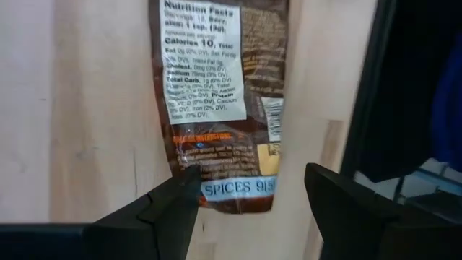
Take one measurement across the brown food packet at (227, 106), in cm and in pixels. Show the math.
True size ≈ 6.2 cm
Edge pixels: (158, 106), (281, 106)
Size in pixels = 281 - 158 = 123 px
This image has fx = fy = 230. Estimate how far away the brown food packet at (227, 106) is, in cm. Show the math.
Depth = focal length * true size / size in pixels = 230 * 6.2 / 123 = 11.6 cm
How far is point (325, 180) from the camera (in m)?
0.087
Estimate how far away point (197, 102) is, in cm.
11.1
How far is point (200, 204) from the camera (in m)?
0.112
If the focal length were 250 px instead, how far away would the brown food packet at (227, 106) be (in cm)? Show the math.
Depth = focal length * true size / size in pixels = 250 * 6.2 / 123 = 12.6 cm
